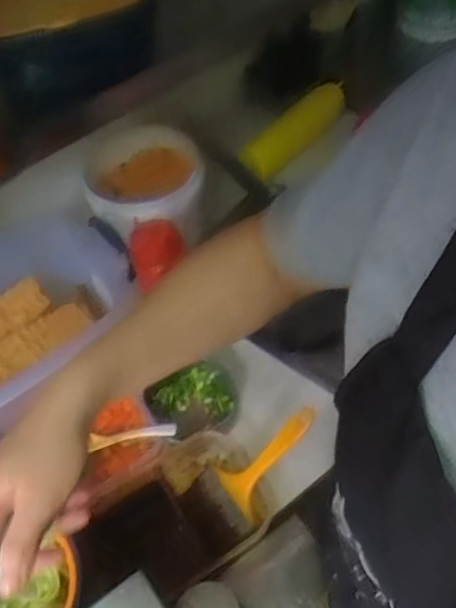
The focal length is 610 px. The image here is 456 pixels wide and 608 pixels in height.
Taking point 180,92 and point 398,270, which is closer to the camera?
point 398,270

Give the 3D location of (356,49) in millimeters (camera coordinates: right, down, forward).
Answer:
(263, -519, 1258)

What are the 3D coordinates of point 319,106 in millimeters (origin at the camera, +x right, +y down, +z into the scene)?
(160, -348, 1080)

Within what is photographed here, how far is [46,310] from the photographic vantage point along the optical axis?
0.81m

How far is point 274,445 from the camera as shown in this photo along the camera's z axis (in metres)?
0.68

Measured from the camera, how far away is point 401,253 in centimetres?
29.4

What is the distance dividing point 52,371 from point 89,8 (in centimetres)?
45.9

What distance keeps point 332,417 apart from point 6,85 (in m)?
0.55

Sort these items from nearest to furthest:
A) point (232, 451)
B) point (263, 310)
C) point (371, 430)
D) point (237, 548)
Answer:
1. point (371, 430)
2. point (263, 310)
3. point (237, 548)
4. point (232, 451)

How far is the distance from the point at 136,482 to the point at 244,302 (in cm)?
37.2

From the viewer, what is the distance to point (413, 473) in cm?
28.5

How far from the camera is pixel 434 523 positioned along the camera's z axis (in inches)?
10.81

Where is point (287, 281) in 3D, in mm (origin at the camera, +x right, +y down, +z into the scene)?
(46, -17, 472)

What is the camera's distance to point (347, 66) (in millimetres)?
1271

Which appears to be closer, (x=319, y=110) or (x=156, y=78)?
(x=156, y=78)

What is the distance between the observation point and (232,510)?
2.271 feet

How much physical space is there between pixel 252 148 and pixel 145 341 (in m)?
0.74

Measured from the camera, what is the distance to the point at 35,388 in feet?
2.25

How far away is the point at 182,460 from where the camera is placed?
0.75 meters

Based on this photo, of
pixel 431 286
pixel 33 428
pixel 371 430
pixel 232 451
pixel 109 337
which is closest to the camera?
pixel 431 286

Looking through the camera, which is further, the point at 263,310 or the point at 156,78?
the point at 156,78

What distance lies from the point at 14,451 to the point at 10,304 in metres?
0.48

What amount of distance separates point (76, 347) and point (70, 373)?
0.29 meters
